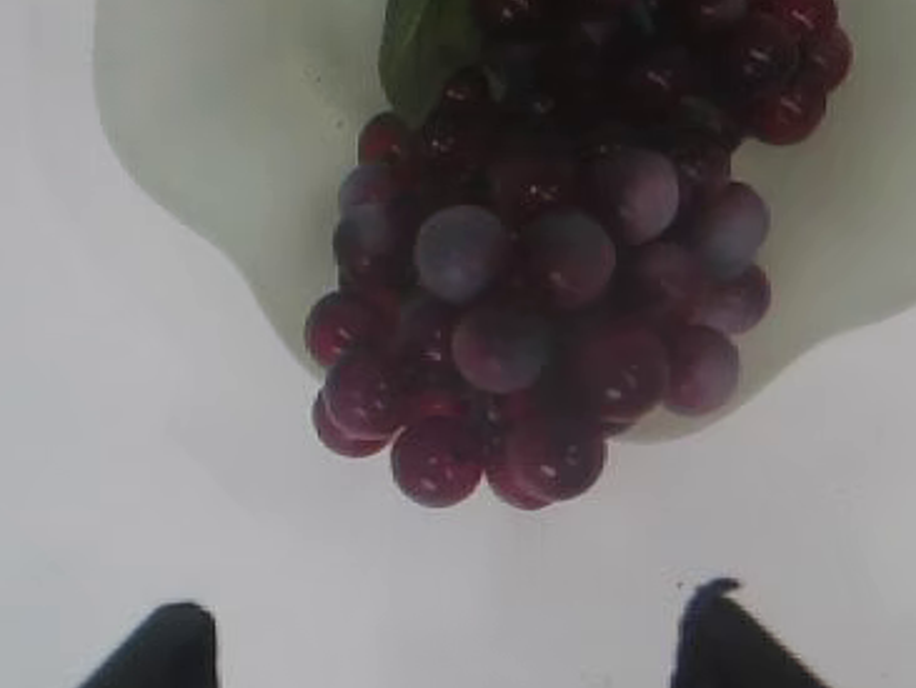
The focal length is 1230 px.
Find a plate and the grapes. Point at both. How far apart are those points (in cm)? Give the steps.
Plate: pixel (196, 31), depth ≈ 28.7 cm
Grapes: pixel (559, 228), depth ≈ 22.5 cm
Difference in the image plane ≈ 9.4 cm
Depth difference = 28.7 - 22.5 = 6.2 cm
Total distance = sqrt(difference in the image plane^2 + depth difference^2) = sqrt(9.4^2 + 6.2^2) = 11.3 cm
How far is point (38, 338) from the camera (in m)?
0.334
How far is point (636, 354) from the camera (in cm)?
22.0
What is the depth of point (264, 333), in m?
0.332
